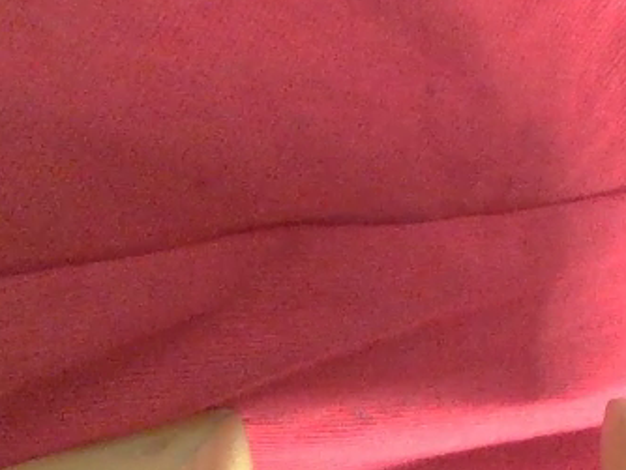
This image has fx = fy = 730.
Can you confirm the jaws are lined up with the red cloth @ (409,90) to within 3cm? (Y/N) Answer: N
